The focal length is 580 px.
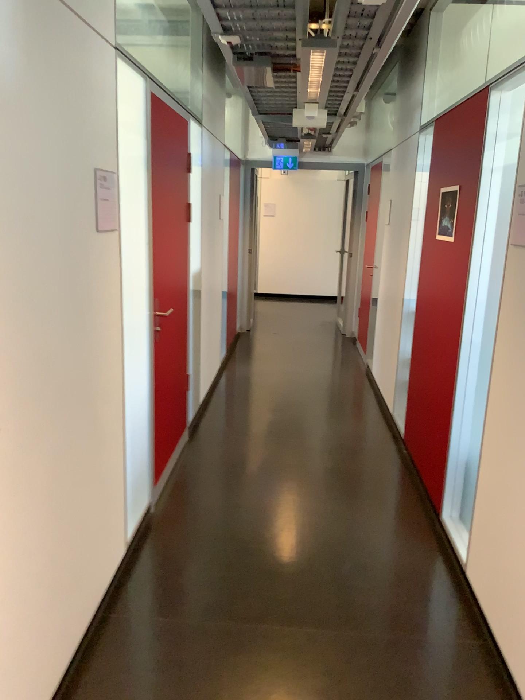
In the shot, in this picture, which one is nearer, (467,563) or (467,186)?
(467,563)

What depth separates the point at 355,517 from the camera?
10.2 feet

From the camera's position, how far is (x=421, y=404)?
3.47m

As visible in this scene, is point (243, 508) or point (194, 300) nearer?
point (243, 508)

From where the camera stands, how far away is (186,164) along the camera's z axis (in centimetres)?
362

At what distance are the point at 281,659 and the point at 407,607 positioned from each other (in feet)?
1.98

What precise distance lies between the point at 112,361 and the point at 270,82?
1.95 meters

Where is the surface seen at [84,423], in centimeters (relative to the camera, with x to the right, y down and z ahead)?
(-60, 28, 199)

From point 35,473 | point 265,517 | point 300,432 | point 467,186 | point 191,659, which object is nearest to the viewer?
point 35,473

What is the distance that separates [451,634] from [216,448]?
2.05 metres

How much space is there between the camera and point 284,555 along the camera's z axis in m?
2.75

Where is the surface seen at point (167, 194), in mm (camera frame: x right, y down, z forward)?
(-517, -810, 3182)

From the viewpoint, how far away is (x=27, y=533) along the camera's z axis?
156cm

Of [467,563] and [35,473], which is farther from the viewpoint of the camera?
[467,563]

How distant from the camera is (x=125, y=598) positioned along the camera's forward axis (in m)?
2.40

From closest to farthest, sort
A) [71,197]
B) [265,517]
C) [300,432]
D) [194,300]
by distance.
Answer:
[71,197] < [265,517] < [194,300] < [300,432]

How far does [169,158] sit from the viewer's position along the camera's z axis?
10.6ft

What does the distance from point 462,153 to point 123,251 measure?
1771mm

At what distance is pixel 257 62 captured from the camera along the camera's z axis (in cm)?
296

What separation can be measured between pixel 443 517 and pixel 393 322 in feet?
6.96

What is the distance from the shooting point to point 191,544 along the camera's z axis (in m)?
2.82

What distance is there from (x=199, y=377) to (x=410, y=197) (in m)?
2.07

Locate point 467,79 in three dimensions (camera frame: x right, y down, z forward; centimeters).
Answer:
(134, -171, 378)
